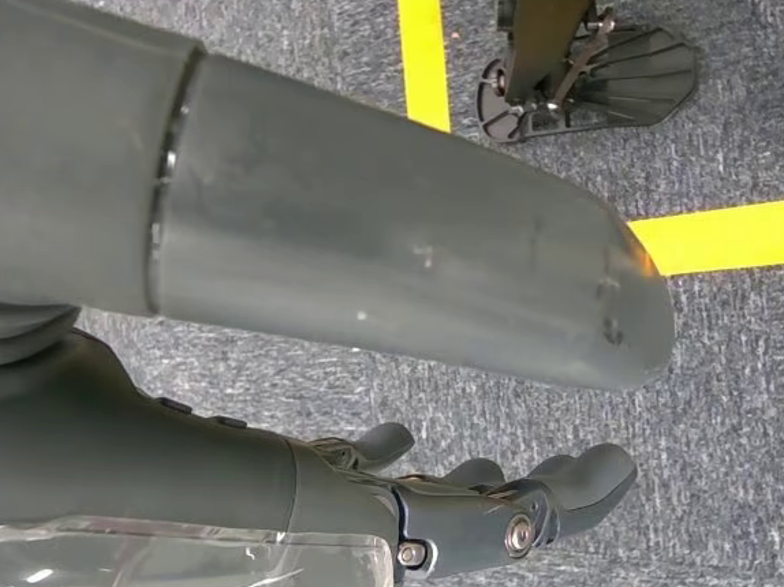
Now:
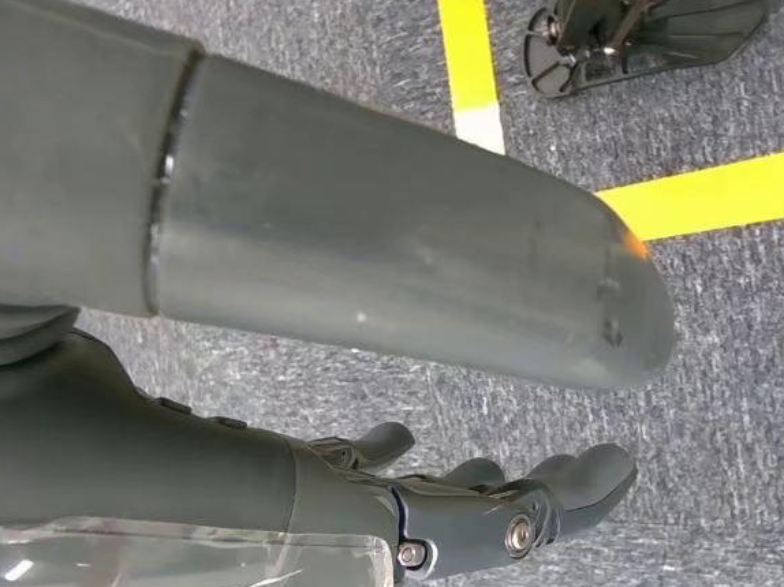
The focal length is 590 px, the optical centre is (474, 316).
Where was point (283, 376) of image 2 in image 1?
[231, 389]
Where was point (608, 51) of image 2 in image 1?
[551, 106]
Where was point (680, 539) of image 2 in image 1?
[599, 568]
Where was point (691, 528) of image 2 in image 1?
[610, 558]
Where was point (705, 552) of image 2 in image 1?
[621, 580]
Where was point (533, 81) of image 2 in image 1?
[484, 125]
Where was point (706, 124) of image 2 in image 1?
[640, 179]
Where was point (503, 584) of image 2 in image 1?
out of view
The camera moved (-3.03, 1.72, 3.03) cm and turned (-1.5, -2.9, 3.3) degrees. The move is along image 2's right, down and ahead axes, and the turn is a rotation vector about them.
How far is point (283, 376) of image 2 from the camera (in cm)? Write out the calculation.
Match in image 1: (231, 389)
Lens distortion: small
Without the rotation = (231, 389) rotated by (1.5, 2.9, -3.3) degrees = (270, 385)
Shift in x = 270 - 283 = -13 px
Pixels from centre = 270 - 474 = -204 px
Depth = (focal length × move right - pixels from centre × move ahead) / shift = (590 × (-3.03) - (-204) × 3.03) / (-13) = (-1787.7 - (-618.12)) / (-13) = -1169.58 / (-13) = 90.0 cm
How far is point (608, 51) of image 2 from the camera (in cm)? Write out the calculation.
Match in image 1: (551, 106)
Lens distortion: small
Without the rotation = (551, 106) rotated by (1.5, 2.9, -3.3) degrees = (570, 82)
Shift in x = 570 - 608 = -38 px
Pixels from centre = 570 - 474 = 96 px
Depth = (focal length × move right - pixels from centre × move ahead) / shift = (590 × (-3.03) - 96 × 3.03) / (-38) = (-1787.7 - 290.88) / (-38) = -2078.58 / (-38) = 54.7 cm
